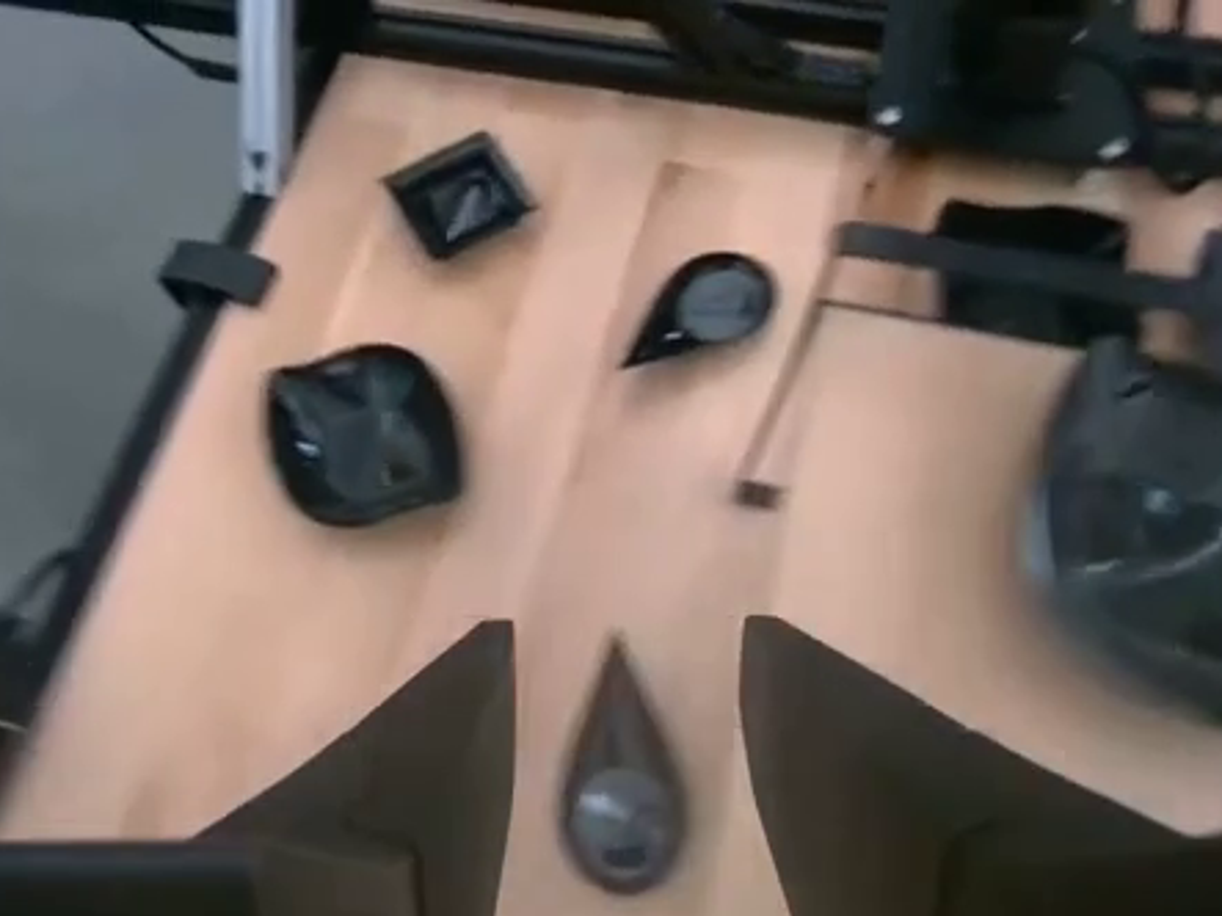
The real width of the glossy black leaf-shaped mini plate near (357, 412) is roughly 8.0 centimetres.
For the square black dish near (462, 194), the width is 6.0 centimetres.
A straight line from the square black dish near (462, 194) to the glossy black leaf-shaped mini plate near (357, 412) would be 13.8 centimetres long.
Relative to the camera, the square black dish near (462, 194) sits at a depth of 45.8 centimetres.
